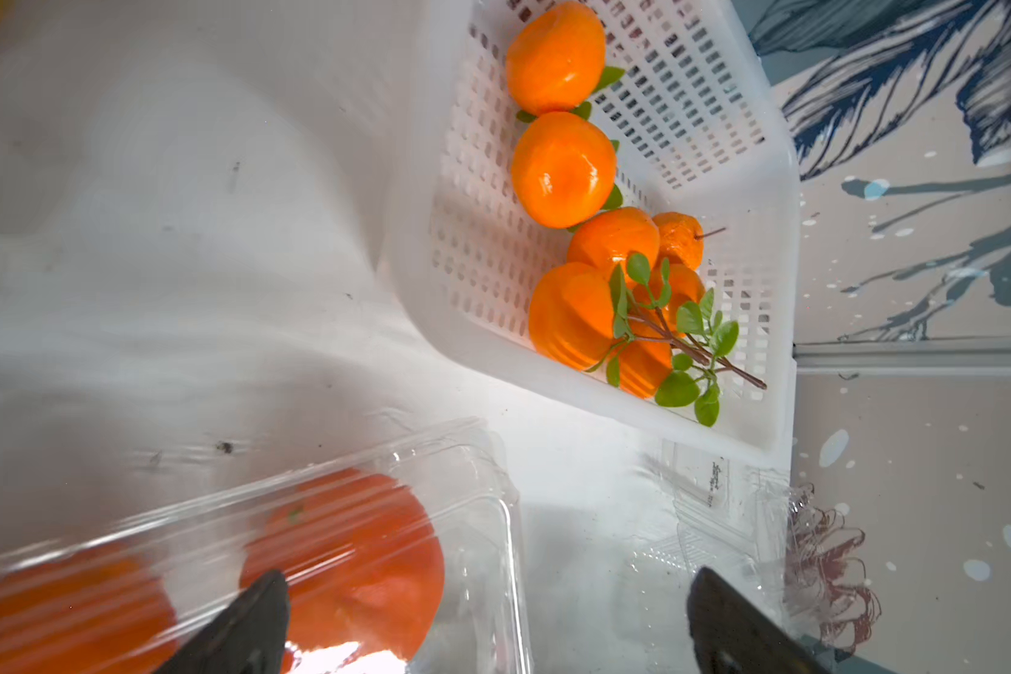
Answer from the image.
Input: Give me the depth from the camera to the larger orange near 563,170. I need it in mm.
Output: 240 mm
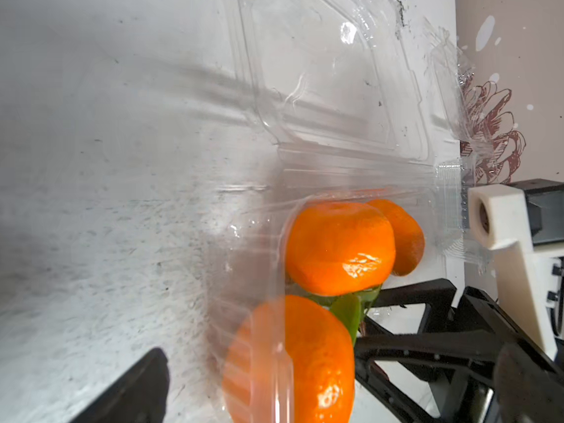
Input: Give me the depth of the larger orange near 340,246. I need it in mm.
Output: 167 mm
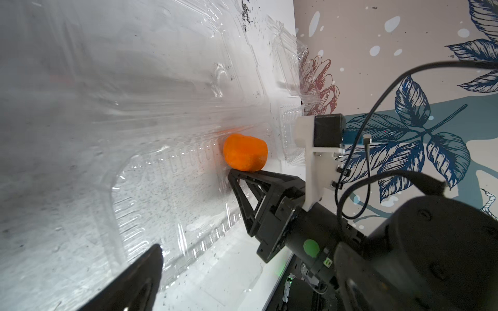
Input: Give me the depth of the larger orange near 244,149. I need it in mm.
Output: 218 mm
